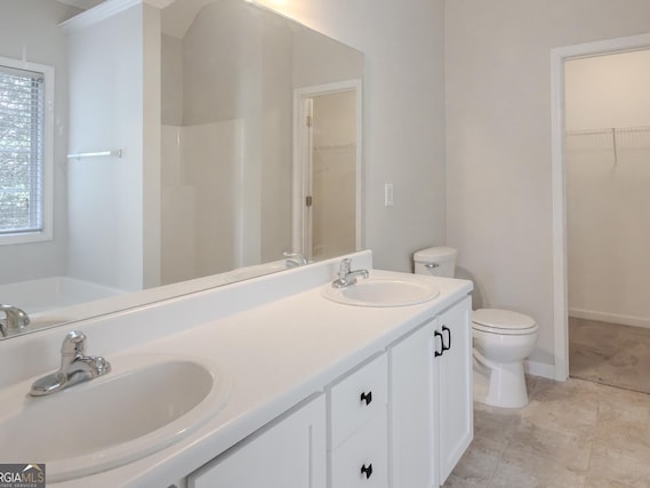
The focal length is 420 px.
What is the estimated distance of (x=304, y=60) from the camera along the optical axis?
1796mm

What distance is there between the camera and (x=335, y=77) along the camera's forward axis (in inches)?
77.4

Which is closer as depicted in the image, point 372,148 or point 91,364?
point 91,364

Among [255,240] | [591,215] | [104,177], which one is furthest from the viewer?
[591,215]

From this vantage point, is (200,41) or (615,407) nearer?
(200,41)

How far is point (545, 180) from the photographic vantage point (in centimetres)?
265

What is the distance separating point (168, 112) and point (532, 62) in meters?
2.42

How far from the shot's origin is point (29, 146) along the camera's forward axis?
0.97m

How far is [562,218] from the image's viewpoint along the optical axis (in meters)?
2.60

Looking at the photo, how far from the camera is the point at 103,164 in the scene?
42.8 inches

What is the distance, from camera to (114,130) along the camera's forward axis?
3.64ft

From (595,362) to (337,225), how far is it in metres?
2.22

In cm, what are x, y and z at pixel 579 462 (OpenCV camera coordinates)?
(113, 97, 182)

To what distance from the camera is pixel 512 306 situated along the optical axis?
281cm

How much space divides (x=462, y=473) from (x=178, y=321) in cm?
139

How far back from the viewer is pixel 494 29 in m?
2.78

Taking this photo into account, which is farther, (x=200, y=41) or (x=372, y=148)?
(x=372, y=148)

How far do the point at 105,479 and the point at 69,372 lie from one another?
0.37 m

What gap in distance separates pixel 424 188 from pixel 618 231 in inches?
85.1

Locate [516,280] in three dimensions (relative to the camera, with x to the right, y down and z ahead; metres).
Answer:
(1.29, 0.25, 2.79)

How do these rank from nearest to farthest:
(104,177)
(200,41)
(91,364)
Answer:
1. (91,364)
2. (104,177)
3. (200,41)

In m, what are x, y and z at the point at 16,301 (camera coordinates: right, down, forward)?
(-0.69, 0.13, 0.96)

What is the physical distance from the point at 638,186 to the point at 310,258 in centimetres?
328
